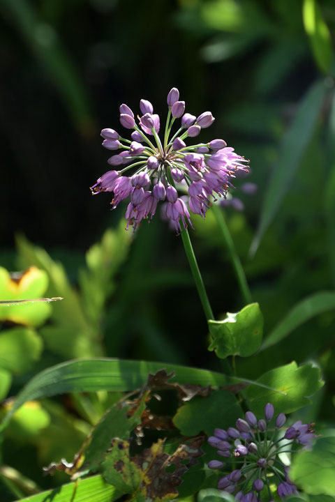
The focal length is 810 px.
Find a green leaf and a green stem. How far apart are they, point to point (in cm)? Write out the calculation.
Green leaf: pixel (290, 157), depth ≈ 31.6 cm
Green stem: pixel (233, 254), depth ≈ 23.4 cm
Difference in the image plane ≈ 4.8 cm
Depth difference = 31.6 - 23.4 = 8.2 cm
Straight-line distance = √(difference in the image plane² + depth difference²) = √(4.8² + 8.2²) = 9.5 cm
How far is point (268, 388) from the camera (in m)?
0.205
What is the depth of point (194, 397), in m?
0.209
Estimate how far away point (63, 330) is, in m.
0.286
